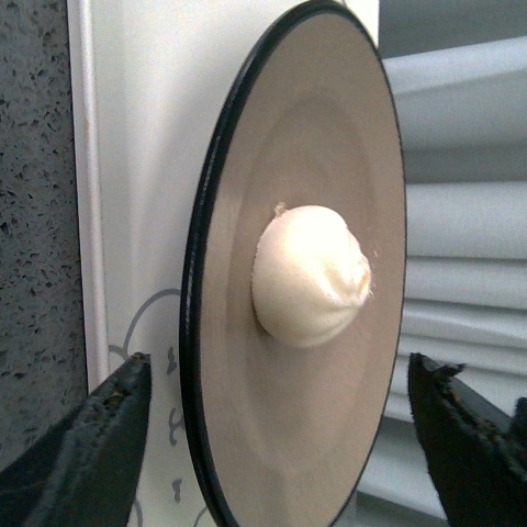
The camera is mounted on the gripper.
Prompt: The cream-white bun seen at (311,273) - right of the hand or not? Return a boolean.
Response: true

Prompt: From the camera, how far is the cream-white bun seen at (311,273)? (in m)
Response: The depth is 0.161 m.

